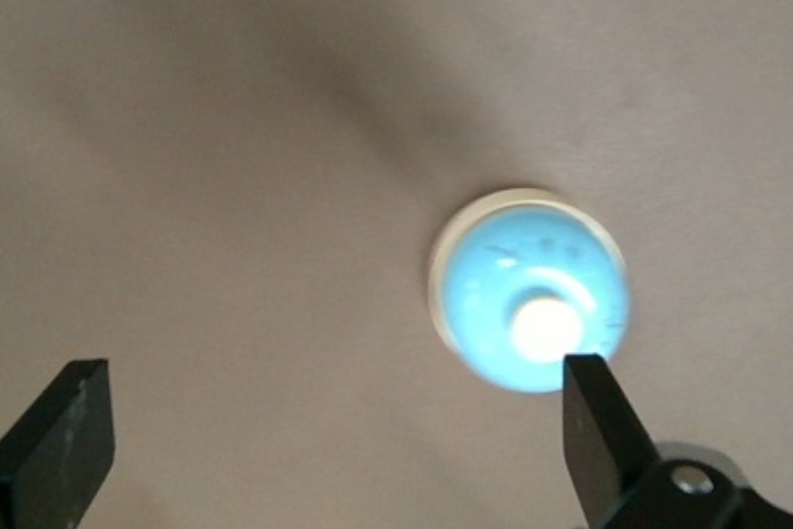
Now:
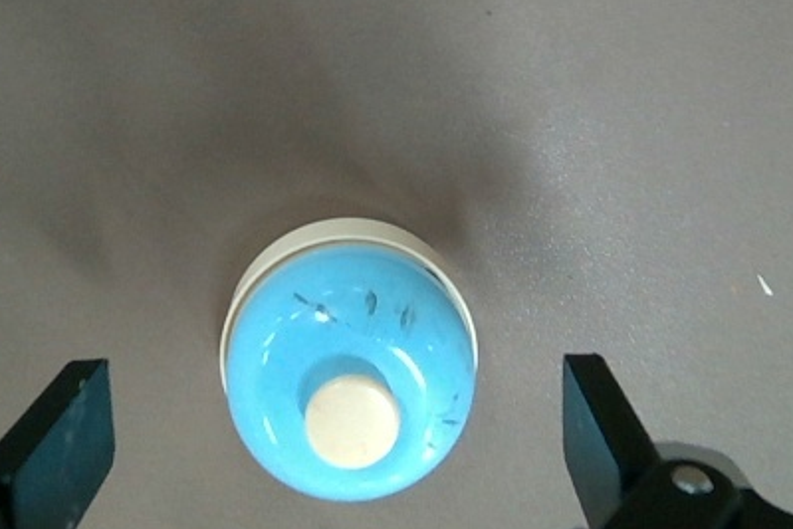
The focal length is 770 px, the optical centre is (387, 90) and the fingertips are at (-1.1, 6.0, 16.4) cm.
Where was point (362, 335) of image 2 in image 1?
[546, 270]
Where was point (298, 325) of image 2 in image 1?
[497, 269]
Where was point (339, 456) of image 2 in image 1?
[538, 355]
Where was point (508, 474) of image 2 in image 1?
[656, 370]
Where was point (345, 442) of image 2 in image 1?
[542, 345]
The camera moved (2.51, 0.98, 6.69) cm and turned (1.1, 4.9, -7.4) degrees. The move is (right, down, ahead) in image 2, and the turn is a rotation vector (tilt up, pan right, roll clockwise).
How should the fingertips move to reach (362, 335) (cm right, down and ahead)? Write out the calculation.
Match in image 1: (546, 270)
Lens distortion: small
Corrected for the turn = (546, 270) rotated by (-1.1, -4.9, 7.4) degrees = (454, 298)
Parallax in x = 454 − 362 = 92 px
Pixels from centre = 454 − 387 = 67 px
Depth = (focal length × move right − pixels from centre × move ahead) / parallax = (770 × 2.51 − 67 × 6.69) / 92 = (1932.7 − 448.23) / 92 = 1484.47 / 92 = 16.1 cm
Right of the camera = (x − centre x) × depth / focal length = (362 − 387) × 16.1 / 770 = -0.5 cm
Down from the camera = (y − centre y) × depth / focal length = (335 − 90) × 16.1 / 770 = 5.1 cm
From the fingertips = (right, down, depth) − fingertips = (-0.5, 5.1, 16.1) − (-1.1, 6.0, 16.4) = (0.6, -0.9, -0.3) cm
Between the fingers? yes
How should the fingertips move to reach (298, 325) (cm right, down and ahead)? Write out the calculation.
Match in image 1: (497, 269)
Lens distortion: small
Corrected for the turn = (497, 269) rotated by (-1.1, -4.9, 7.4) degrees = (406, 292)
Parallax in x = 406 − 298 = 108 px
Pixels from centre = 406 − 387 = 19 px
Depth = (focal length × move right − pixels from centre × move ahead) / parallax = (770 × 2.51 − 19 × 6.69) / 108 = (1932.7 − 127.11) / 108 = 1805.59 / 108 = 16.7 cm
Right of the camera = (x − centre x) × depth / focal length = (298 − 387) × 16.7 / 770 = -1.9 cm
Down from the camera = (y − centre y) × depth / focal length = (325 − 90) × 16.7 / 770 = 5.1 cm
From the fingertips = (right, down, depth) − fingertips = (-1.9, 5.1, 16.7) − (-1.1, 6.0, 16.4) = (-0.8, -0.9, 0.3) cm
Between the fingers? yes
